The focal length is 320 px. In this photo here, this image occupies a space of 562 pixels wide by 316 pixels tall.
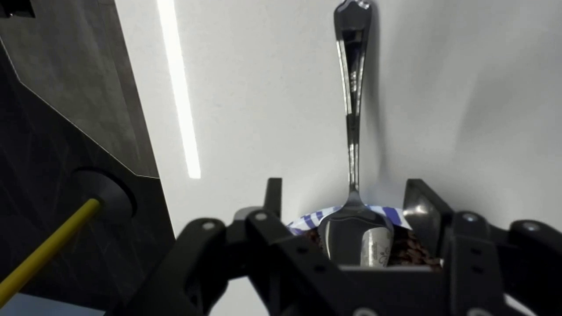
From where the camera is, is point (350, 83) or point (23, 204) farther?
point (23, 204)

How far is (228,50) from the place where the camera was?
7.78 inches

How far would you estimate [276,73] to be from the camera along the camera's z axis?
0.656 ft

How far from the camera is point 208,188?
0.267 meters

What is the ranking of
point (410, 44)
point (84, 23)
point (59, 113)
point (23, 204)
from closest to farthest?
point (410, 44)
point (84, 23)
point (59, 113)
point (23, 204)

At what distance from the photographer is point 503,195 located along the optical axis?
218 millimetres

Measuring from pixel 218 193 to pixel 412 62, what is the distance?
0.570 ft

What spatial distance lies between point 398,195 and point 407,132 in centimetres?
5.2

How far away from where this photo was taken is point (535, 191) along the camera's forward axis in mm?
212

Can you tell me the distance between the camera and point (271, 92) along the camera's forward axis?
0.208 metres

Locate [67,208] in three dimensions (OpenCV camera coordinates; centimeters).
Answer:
(-116.1, 26.3, 173.7)

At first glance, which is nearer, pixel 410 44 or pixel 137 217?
pixel 410 44

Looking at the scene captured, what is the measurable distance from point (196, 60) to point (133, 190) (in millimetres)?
1520

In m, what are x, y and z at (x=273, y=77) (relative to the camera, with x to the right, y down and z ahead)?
(-0.006, -0.052, 0.202)

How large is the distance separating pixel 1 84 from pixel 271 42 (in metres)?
1.649

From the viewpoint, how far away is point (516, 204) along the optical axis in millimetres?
220

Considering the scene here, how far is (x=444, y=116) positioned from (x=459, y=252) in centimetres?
12.2

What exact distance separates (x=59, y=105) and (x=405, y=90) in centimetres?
154.2

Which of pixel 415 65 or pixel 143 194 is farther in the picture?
pixel 143 194

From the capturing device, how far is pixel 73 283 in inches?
86.93

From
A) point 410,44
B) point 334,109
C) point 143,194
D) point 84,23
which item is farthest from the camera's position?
point 143,194

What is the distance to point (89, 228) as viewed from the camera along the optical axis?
1.805 m

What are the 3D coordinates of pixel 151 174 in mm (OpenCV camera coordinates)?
(-603, 71, 1476)
